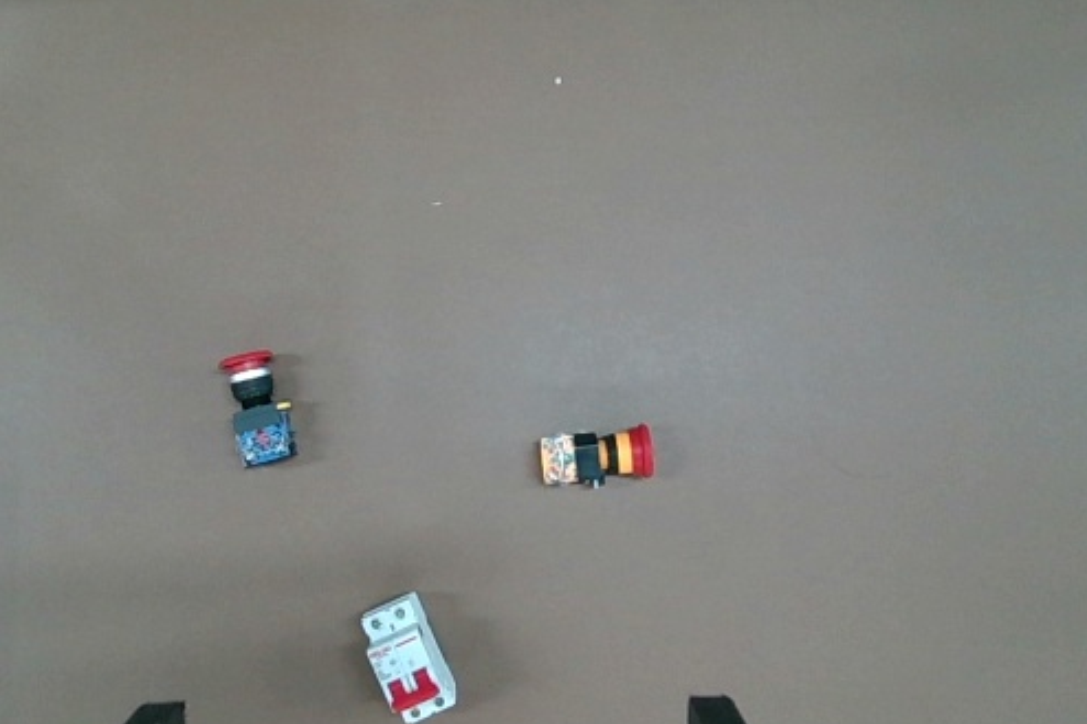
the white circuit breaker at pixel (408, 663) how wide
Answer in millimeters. 44
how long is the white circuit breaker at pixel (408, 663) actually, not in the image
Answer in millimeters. 78
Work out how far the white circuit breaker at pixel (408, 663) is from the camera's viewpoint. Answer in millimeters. 544
